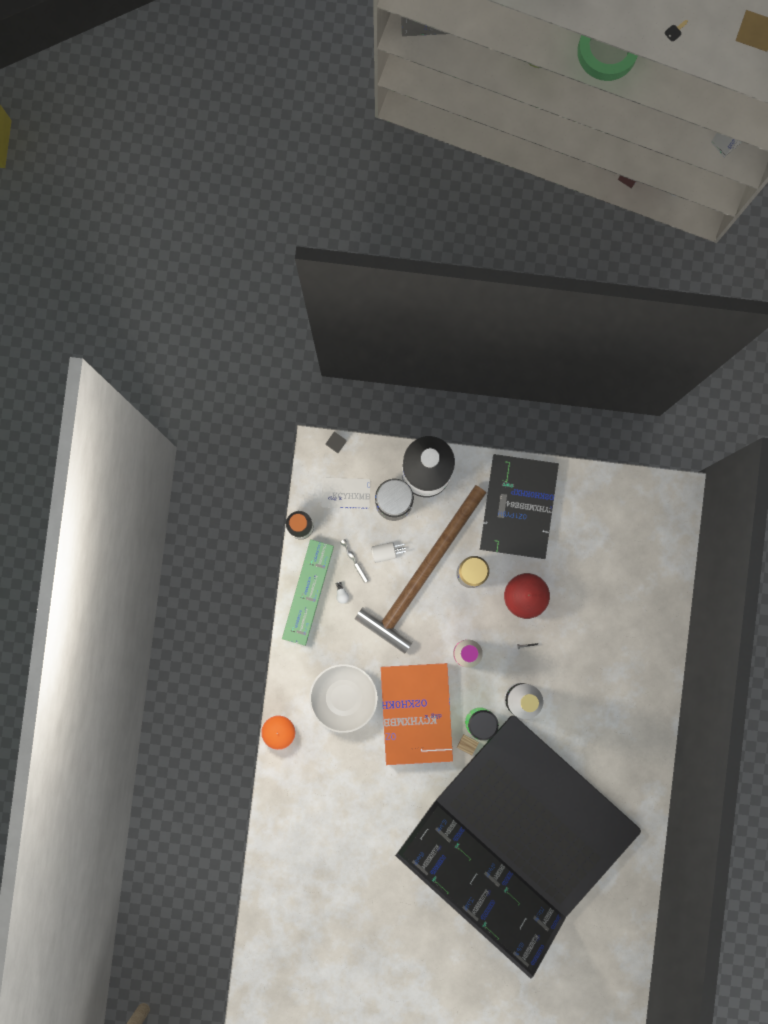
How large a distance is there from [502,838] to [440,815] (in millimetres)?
121

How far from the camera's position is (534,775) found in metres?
3.642

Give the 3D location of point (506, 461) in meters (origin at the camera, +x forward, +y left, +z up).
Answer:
(3.672, -0.220, 0.091)

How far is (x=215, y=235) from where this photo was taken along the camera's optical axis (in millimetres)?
4656

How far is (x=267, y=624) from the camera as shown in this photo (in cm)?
460.0

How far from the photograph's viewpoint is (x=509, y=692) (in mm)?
3564

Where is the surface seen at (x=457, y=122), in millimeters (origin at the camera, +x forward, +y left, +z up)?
(4667, -168, 889)

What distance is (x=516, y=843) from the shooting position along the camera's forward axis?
363.3cm

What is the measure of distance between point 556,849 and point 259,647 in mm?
1167

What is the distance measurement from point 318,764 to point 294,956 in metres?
0.342

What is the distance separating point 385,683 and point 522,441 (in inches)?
44.84

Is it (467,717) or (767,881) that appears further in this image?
(767,881)

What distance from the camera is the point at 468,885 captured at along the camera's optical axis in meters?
3.527

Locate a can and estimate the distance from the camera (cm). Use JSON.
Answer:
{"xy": [472, 572], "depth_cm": 354.3}

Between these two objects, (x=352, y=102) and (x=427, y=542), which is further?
(x=352, y=102)

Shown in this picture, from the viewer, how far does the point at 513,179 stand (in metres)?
4.665

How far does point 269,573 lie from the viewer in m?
4.608
